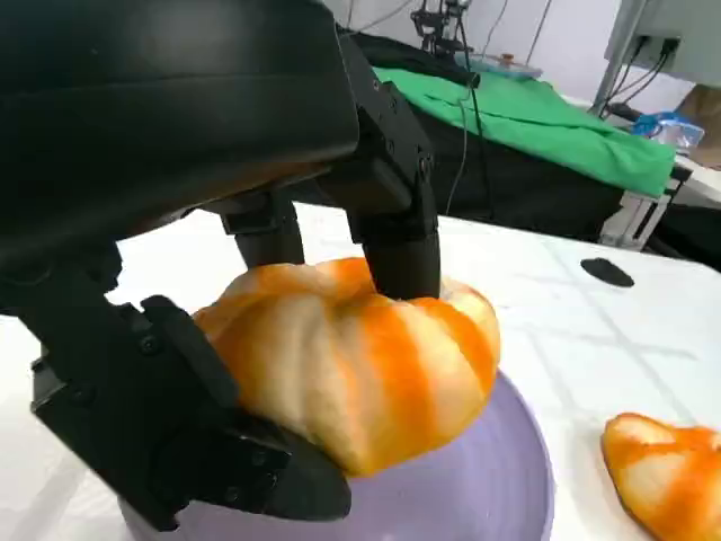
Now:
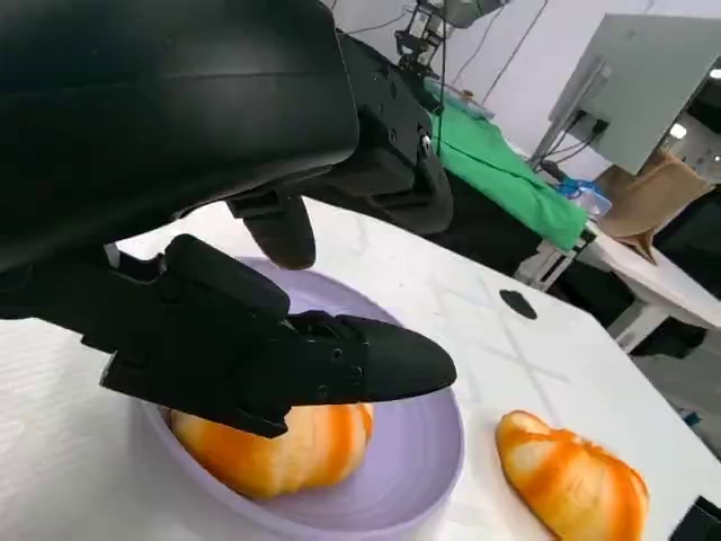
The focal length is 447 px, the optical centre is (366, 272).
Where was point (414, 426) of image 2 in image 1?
[486, 459]
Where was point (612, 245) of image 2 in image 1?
[713, 176]
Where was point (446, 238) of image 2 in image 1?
[505, 215]
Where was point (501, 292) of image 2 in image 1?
[583, 263]
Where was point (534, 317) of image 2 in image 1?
[630, 284]
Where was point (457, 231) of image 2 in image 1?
[521, 205]
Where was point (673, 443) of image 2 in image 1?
out of view
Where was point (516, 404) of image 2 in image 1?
[624, 401]
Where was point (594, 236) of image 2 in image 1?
[689, 172]
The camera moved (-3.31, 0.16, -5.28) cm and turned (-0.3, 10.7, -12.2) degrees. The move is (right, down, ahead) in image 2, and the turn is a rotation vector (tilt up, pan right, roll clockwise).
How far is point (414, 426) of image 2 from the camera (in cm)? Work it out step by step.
Same point in image 1: (486, 459)
Lens distortion: small
Corrected for the turn = (486, 459) rotated by (0.3, -10.7, 12.2) degrees = (360, 464)
Shift in x = 360 - 414 = -54 px
Pixels from centre = 360 - 366 = -6 px
Depth = (focal length · move right - pixels from centre · move ahead) / shift = (447 · (-3.31) - (-6) · (-5.28)) / (-54) = (-1479.57 - 31.68) / (-54) = -1511.25 / (-54) = 28.0 cm
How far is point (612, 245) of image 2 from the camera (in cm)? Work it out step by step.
Same point in image 1: (713, 176)
Lens distortion: small
Corrected for the turn = (713, 176) rotated by (0.3, -10.7, 12.2) degrees = (606, 243)
Shift in x = 606 - 612 = -6 px, too small to triangulate
Estimated depth ≈ 100.6 cm
